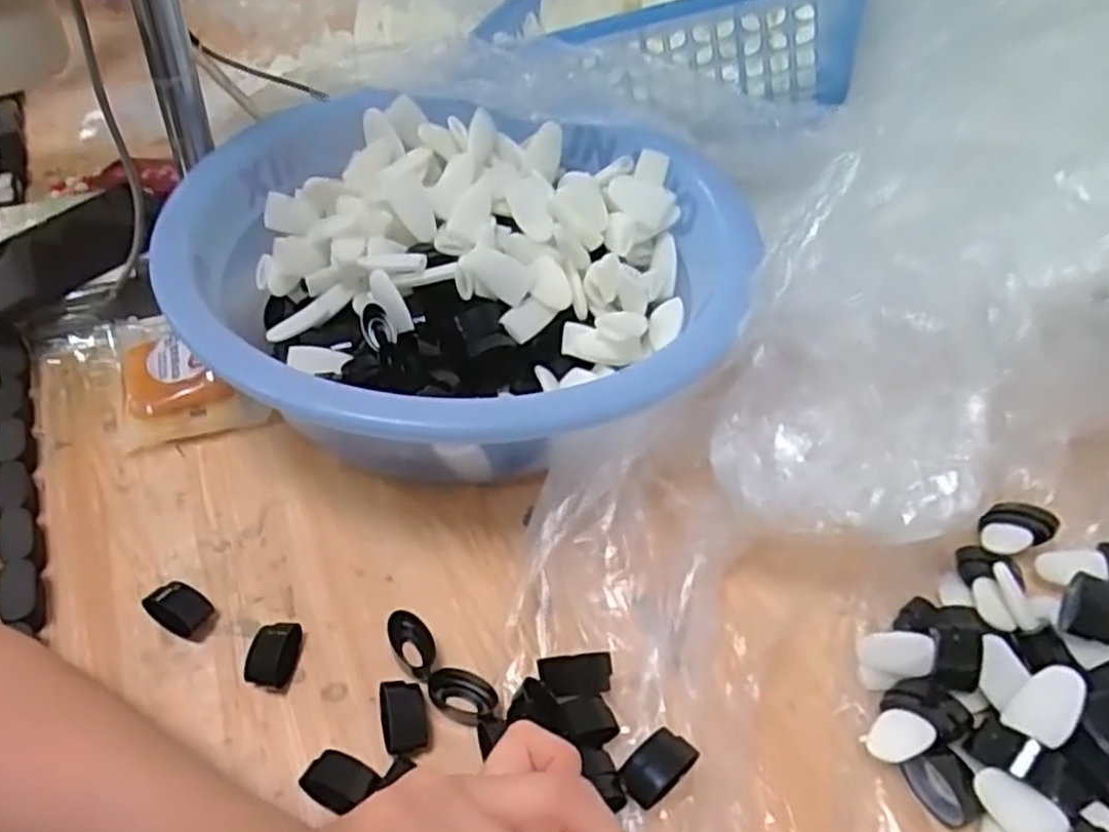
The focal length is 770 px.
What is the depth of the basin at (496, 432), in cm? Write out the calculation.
Endpoints: (148, 257), (738, 337)
Actual span ~ 37.8 cm
Apparent span = sqrt((738 - 148)**2 + (337 - 257)**2) = 595 px
Depth = focal length * actual span / apparent span = 770 * 37.8 / 595 = 48.9 cm
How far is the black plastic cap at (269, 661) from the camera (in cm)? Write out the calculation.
Endpoints: (279, 622), (279, 691)
Actual span ~ 3.4 cm
Apparent span = 691 - 622 = 69 px
Depth = focal length * actual span / apparent span = 770 * 3.4 / 69 = 37.9 cm
